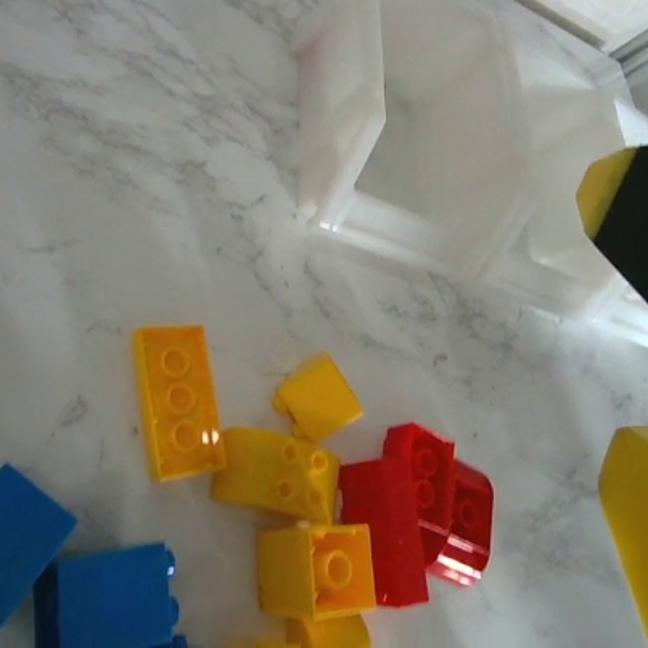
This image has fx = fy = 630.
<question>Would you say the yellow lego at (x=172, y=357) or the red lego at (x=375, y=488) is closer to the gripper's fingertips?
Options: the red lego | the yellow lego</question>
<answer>the yellow lego</answer>
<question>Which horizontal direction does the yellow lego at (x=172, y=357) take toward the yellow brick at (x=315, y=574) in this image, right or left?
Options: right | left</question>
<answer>right</answer>
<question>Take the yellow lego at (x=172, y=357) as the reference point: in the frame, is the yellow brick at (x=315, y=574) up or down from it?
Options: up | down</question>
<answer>down</answer>
